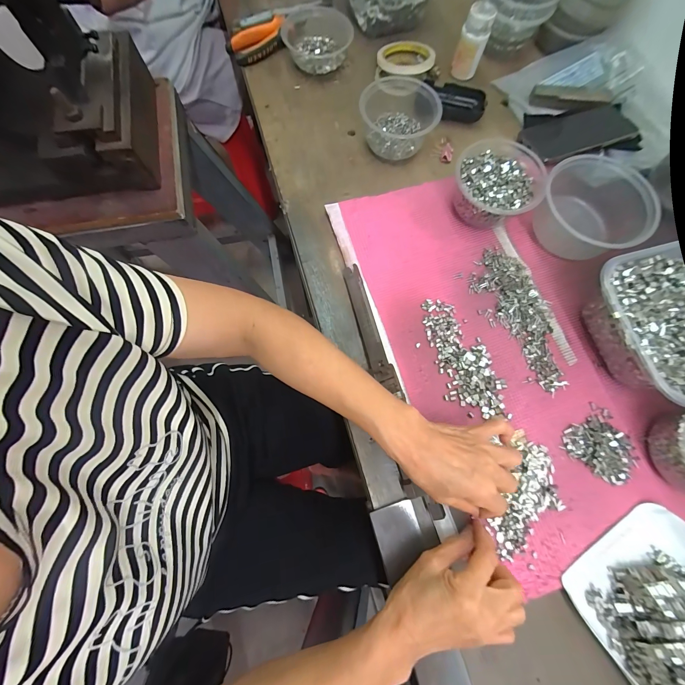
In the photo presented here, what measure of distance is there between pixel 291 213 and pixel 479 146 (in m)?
0.271

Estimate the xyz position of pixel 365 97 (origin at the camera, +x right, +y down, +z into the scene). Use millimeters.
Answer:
(33, -347, 427)

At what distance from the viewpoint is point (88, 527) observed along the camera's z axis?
195mm

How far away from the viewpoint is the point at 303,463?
583mm

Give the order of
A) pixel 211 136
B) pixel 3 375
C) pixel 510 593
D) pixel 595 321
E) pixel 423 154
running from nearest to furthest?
pixel 3 375, pixel 510 593, pixel 595 321, pixel 423 154, pixel 211 136

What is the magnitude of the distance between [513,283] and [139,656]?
1.713 ft

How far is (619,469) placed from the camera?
33.9 cm

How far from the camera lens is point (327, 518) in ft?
1.715

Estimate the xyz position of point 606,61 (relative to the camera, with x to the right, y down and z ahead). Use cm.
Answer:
(43.3, -46.0, 49.3)

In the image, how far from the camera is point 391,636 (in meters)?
0.259

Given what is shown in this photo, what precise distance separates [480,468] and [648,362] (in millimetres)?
226

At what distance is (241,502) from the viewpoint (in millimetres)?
526

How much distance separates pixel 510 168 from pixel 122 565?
58.9cm

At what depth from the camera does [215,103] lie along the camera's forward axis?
783 millimetres

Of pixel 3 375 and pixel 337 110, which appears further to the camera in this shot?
pixel 337 110

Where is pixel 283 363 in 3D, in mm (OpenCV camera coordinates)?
(-61, 21, 312)

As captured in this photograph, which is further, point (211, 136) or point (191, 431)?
point (211, 136)

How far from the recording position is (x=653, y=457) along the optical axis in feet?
1.125

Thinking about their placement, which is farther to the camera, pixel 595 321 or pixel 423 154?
pixel 423 154

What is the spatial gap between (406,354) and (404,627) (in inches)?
10.32

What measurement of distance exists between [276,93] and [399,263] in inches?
14.68

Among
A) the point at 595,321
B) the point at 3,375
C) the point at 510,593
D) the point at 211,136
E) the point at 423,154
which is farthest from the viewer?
the point at 211,136

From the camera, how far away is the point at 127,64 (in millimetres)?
480
